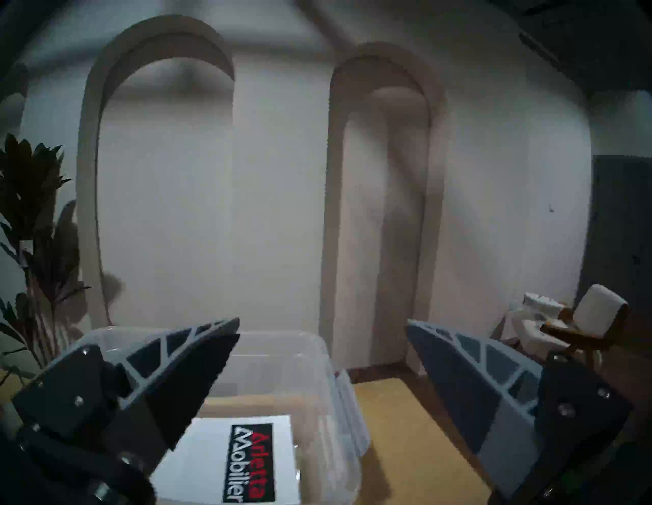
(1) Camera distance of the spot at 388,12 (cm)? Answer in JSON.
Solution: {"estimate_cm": 125.8}
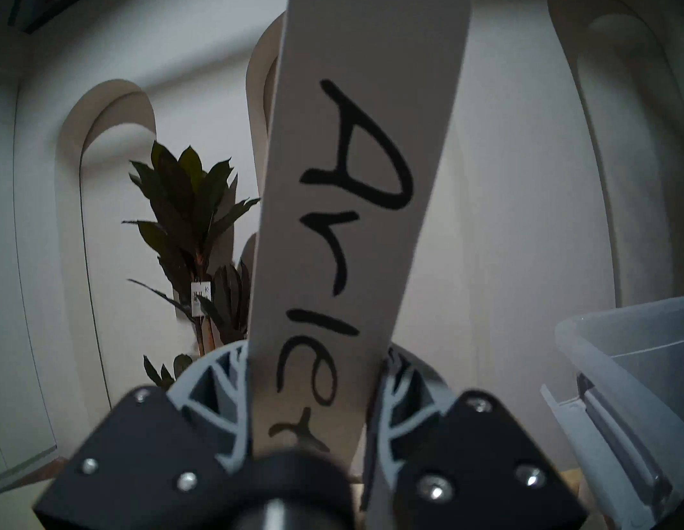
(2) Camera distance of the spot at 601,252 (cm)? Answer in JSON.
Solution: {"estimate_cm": 106.2}
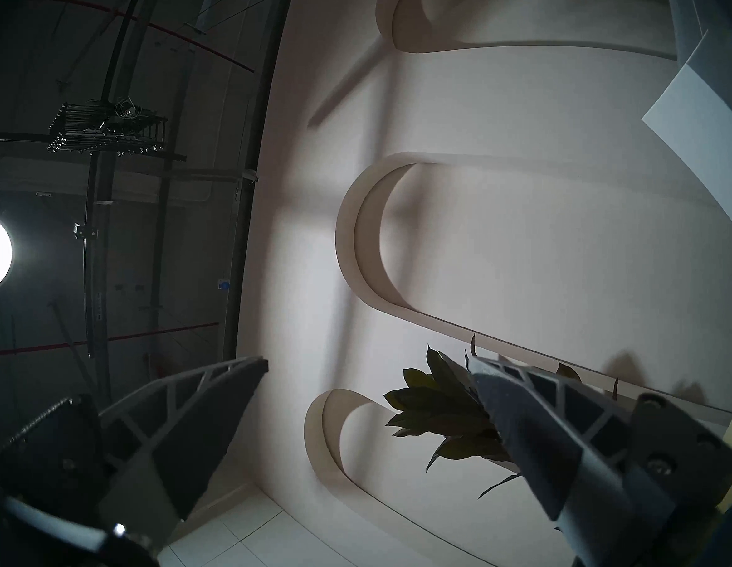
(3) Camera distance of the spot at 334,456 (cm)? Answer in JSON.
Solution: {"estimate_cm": 207.1}
